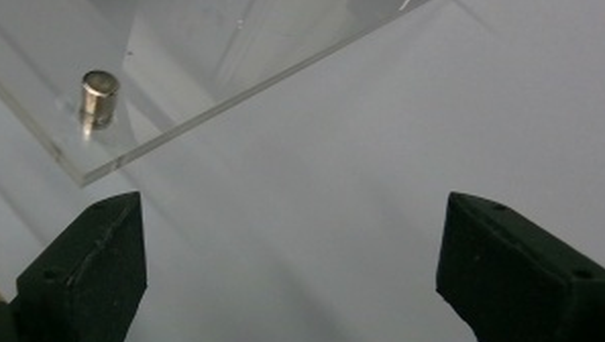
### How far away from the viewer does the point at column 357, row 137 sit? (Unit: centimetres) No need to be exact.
18

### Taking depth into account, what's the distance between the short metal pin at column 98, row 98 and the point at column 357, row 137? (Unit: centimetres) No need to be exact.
10

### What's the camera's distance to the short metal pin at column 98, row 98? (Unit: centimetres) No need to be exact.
14

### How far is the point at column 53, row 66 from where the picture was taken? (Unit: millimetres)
142

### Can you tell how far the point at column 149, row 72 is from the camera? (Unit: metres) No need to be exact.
0.16

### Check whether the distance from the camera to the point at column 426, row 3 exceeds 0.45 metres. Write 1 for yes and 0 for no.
0

